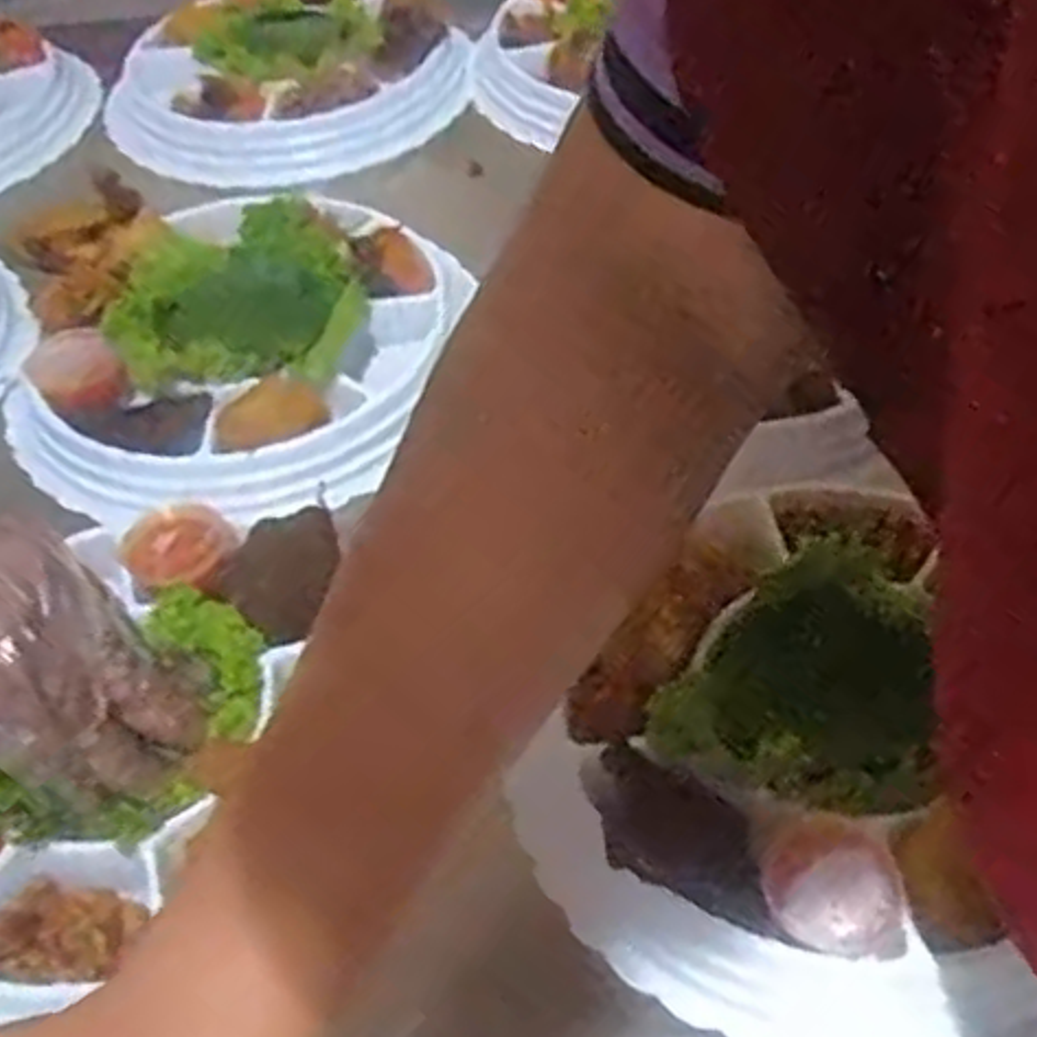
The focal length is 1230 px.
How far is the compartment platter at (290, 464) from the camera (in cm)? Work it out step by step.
Edge pixels: (9, 390), (423, 387)
Real size: about 19.8 cm
Size in pixels = sqrt((423 - 9)^2 + (390 - 387)^2) = 414 px
Depth = focal length * real size / size in pixels = 1230 * 19.8 / 414 = 58.8 cm
